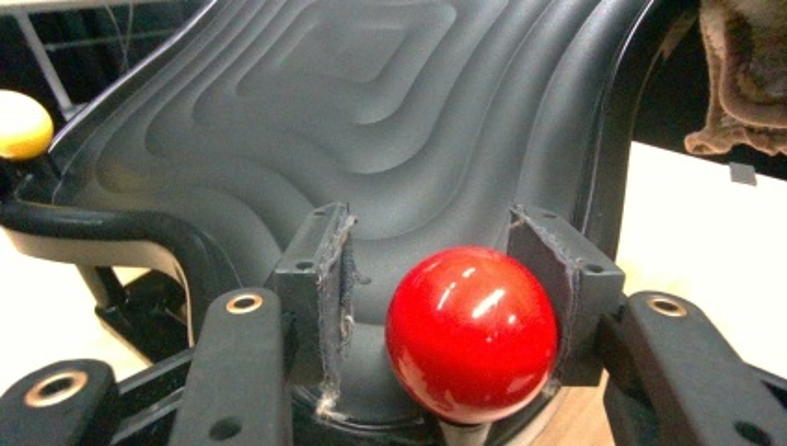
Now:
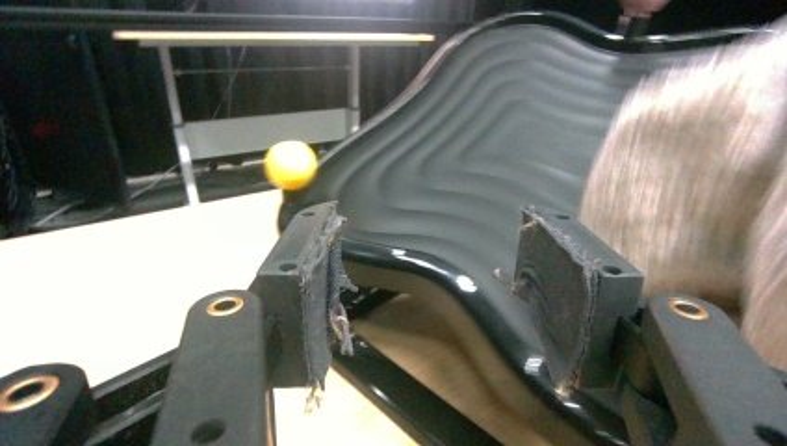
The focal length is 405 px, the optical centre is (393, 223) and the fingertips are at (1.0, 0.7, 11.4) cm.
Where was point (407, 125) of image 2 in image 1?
[185, 63]
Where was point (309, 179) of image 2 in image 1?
[44, 141]
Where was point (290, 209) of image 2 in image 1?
[30, 183]
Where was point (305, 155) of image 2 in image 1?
[32, 110]
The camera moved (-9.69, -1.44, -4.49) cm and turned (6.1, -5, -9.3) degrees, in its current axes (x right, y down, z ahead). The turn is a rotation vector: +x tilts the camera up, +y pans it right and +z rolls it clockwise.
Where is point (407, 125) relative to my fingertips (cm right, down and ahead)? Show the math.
Same point in image 1: (185, 63)
Lens distortion: small
Corrected for the turn = (185, 63) rotated by (-6.1, 5, 9.3) degrees = (257, 90)
Shift in x = 257 - 407 = -150 px
Pixels from centre = 257 - 393 = -136 px
Depth = (focal length × move right - pixels from centre × move ahead) / shift = (405 × (-9.69) - (-136) × (-4.49)) / (-150) = (-3924.45 - 610.64) / (-150) = -4535.09 / (-150) = 30.2 cm
Right of the camera = (x - centre x) × depth / focal length = (407 - 393) × 30.2 / 405 = 1.0 cm
Down from the camera = (y - centre y) × depth / focal length = (125 - 223) × 30.2 / 405 = -7.3 cm
From the fingertips = (right, down, depth) - fingertips = (1.0, -7.3, 30.2) - (1.0, 0.7, 11.4) = (0.0, -8.0, 18.8) cm
Is that point where the fingertips would close? no
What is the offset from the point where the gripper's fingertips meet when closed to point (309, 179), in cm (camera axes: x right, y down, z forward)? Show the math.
Same point in image 1: (44, 141)
Lens distortion: small
Corrected for the turn = (44, 141) rotated by (-6.1, 5, 9.3) degrees = (120, 141)
Shift in x = 120 - 309 = -189 px
Pixels from centre = 120 - 393 = -273 px
Depth = (focal length × move right - pixels from centre × move ahead) / shift = (405 × (-9.69) - (-273) × (-4.49)) / (-189) = (-3924.45 - 1225.77) / (-189) = -5150.22 / (-189) = 27.2 cm
Right of the camera = (x - centre x) × depth / focal length = (309 - 393) × 27.2 / 405 = -5.6 cm
Down from the camera = (y - centre y) × depth / focal length = (179 - 223) × 27.2 / 405 = -3.0 cm
From the fingertips = (right, down, depth) - fingertips = (-5.6, -3.0, 27.2) - (1.0, 0.7, 11.4) = (-6.6, -3.7, 15.8) cm
Is that point where the fingertips would close? no
